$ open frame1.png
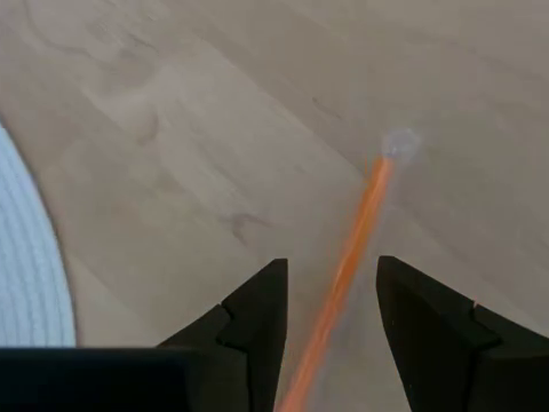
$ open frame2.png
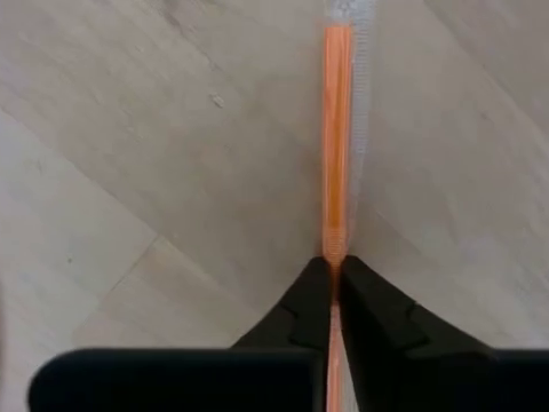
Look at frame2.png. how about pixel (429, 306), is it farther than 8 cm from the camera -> Yes
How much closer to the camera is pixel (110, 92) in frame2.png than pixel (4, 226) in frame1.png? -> 6.2 cm
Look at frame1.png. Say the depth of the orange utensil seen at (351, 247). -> 13.0 cm
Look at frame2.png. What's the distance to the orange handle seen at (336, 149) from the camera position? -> 8.9 cm
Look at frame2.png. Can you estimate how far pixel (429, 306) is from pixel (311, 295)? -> 4.8 cm
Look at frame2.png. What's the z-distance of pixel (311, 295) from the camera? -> 7.7 cm
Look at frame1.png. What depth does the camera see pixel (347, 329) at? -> 12.8 cm
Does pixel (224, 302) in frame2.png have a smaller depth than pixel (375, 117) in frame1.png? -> Yes
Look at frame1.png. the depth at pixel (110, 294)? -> 14.3 cm
